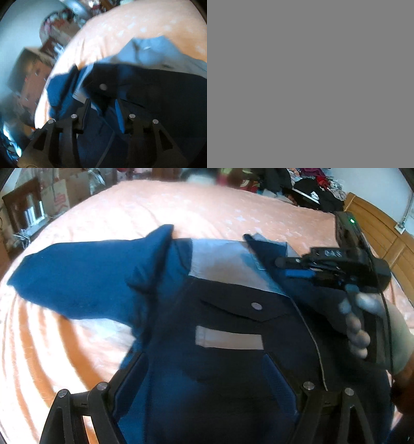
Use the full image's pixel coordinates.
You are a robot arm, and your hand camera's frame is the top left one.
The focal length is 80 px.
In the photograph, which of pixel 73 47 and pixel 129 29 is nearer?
pixel 129 29

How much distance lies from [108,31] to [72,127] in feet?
1.58

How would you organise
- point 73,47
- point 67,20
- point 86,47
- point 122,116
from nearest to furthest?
point 122,116 → point 86,47 → point 73,47 → point 67,20

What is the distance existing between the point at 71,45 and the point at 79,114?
2.724 ft

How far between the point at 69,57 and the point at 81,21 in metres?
1.57

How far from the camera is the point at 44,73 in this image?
1045 mm

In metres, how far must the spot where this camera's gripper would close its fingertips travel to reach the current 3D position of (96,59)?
0.24

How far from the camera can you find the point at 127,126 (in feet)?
0.22

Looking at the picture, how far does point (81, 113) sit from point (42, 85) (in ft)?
4.33

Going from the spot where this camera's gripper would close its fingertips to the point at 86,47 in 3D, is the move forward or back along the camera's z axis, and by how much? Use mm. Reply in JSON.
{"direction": "forward", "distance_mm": 310}

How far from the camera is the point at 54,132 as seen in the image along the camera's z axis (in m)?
0.06

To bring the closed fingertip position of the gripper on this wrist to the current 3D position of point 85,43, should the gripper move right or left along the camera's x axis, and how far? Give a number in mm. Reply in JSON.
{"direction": "left", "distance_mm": 115}

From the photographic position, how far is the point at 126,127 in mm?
66

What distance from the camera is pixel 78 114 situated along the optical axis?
0.08m

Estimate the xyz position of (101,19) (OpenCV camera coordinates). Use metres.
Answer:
(-0.010, -0.671, 0.627)

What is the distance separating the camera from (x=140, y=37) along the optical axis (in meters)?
0.23

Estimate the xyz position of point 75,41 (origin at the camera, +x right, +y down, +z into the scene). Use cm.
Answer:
(-27.9, -44.7, 71.6)

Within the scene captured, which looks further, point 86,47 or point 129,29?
point 86,47

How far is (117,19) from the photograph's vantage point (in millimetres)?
408

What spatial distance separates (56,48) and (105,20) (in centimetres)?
125.2

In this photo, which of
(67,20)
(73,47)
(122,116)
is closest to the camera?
(122,116)

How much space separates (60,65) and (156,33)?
70.7 centimetres

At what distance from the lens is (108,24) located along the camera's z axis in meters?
0.43

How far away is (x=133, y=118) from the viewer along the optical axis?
0.239 feet

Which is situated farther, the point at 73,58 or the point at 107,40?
the point at 73,58

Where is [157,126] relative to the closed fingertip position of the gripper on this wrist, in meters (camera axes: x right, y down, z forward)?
(0.054, 0.006, -0.072)

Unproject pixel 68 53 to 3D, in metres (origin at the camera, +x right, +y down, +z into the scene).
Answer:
(-0.292, -0.274, 0.627)
